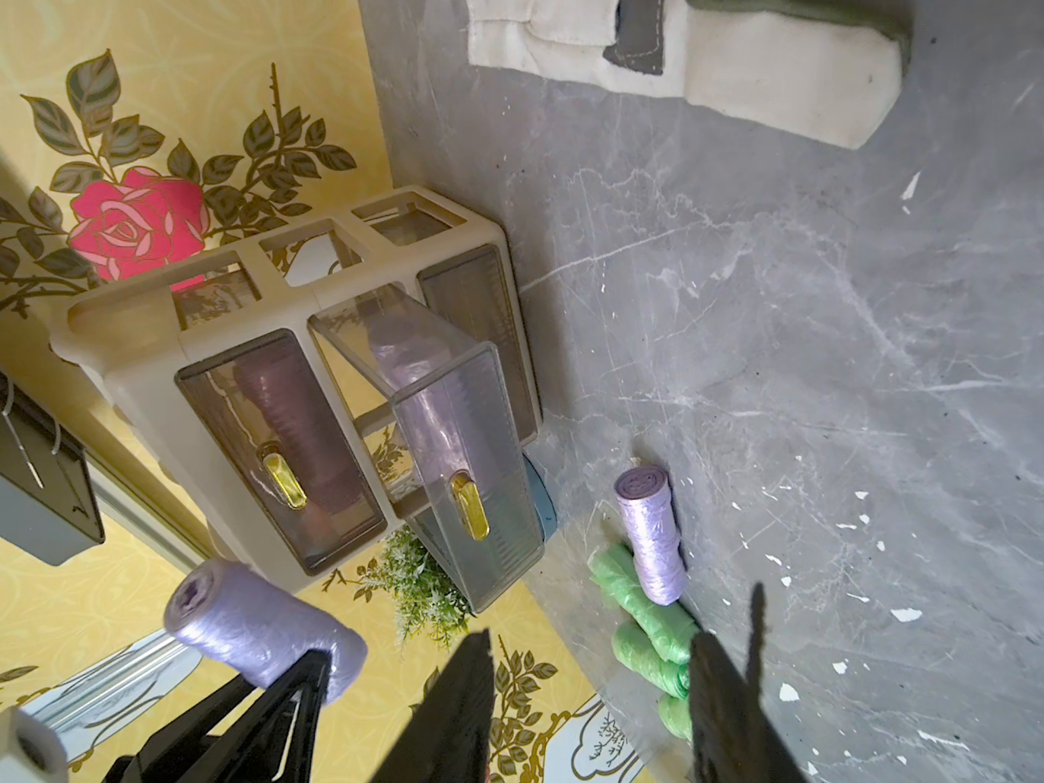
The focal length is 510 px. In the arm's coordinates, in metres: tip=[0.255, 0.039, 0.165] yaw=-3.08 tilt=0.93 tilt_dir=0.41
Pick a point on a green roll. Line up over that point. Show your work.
Green roll: at (671, 626)
Where the gripper would land: (969, 317)
Error right in the image ≈ -0.065 m
Error up in the image ≈ -0.324 m
Image right, in the arm's axes = (cos(yaw), sin(yaw)) = (cos(-3.08), sin(-3.08)) = (-0.998, -0.062)
Image up, in the arm's axes = (-sin(yaw), cos(yaw)) = (0.062, -0.998)
Move = error right × image right + error up × image up = -0.065 × (-0.998, -0.062) + (-0.324) × (0.062, -0.998) = (0.045, 0.327) m
Goal = tip + move = (0.255, 0.039) + (0.045, 0.327) = (0.300, 0.366) m
Length of the move = √(0.045² + 0.327²) = 0.330 m
Lined up already (within 0.02 m)? 0.330 ≥ 0.02, so no
